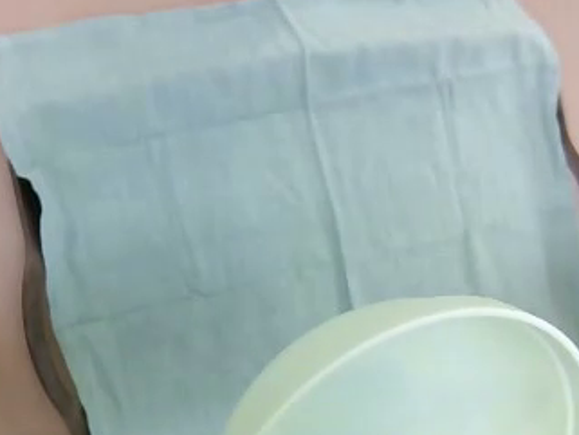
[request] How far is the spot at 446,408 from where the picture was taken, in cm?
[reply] Roughly 18.5 centimetres from the viewpoint.
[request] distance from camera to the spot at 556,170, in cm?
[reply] It's roughly 48.9 centimetres from the lens.
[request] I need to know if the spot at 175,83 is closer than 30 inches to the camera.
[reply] Yes.
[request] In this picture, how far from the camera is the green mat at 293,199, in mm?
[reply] 430 millimetres.
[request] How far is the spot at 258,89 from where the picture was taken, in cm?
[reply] About 42.8 centimetres from the camera.
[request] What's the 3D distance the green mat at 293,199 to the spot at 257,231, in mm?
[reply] My estimate is 33 millimetres.
